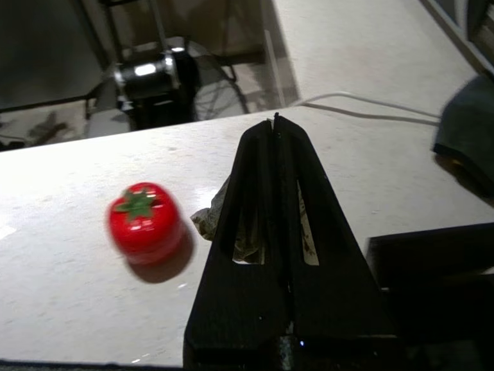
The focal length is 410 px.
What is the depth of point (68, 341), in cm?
39.2
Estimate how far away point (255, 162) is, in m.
0.113
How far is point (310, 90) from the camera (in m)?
0.575
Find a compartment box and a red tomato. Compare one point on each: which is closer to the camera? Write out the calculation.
Compartment box: at (476, 251), depth ~ 30.7 cm
Red tomato: at (143, 223), depth ~ 39.0 cm
Depths: 30.7 < 39.0
Closer to the camera: compartment box
